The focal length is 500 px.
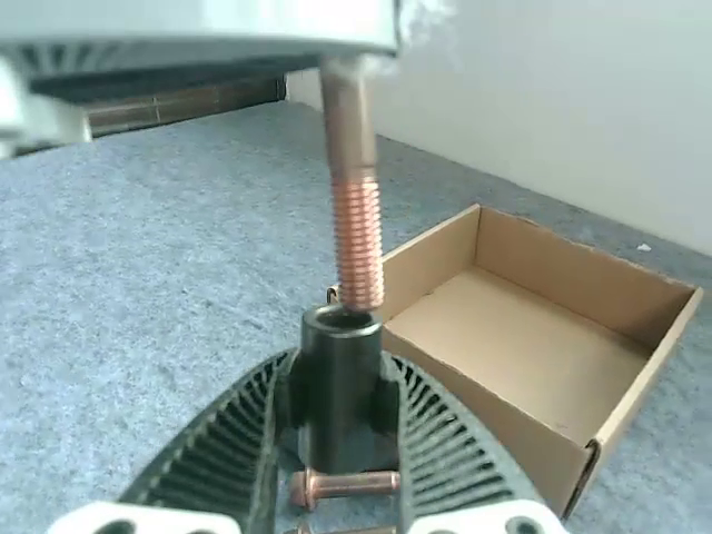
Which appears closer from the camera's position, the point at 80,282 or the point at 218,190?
the point at 80,282

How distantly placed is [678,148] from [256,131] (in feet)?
1.53

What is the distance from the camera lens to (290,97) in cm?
75.4

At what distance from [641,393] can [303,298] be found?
0.704ft

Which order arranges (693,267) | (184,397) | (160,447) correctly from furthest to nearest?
(693,267)
(184,397)
(160,447)

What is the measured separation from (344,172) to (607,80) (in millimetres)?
415

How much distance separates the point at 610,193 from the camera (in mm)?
461

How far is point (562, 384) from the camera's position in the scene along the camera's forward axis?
11.46 inches

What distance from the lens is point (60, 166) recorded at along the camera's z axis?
0.53 m

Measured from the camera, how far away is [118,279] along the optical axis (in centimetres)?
36.5

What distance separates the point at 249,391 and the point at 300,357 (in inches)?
0.60

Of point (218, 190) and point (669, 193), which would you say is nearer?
point (669, 193)

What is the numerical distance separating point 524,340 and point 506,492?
0.825 ft

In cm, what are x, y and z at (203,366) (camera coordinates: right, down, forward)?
(-9.7, 5.8, 29.5)

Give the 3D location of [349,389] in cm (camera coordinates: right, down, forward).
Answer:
(-0.4, 2.7, 11.2)

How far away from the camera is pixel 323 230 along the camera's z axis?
0.43 m

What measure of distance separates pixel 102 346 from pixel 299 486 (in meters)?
0.17

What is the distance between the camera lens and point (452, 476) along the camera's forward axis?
0.08 m

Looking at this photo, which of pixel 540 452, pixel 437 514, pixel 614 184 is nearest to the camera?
pixel 437 514

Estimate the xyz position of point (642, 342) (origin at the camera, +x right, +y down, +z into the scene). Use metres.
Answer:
(0.174, 0.047, 0.320)

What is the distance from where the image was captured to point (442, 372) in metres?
0.23

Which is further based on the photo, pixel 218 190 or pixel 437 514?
pixel 218 190

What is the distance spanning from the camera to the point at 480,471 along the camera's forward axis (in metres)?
0.09
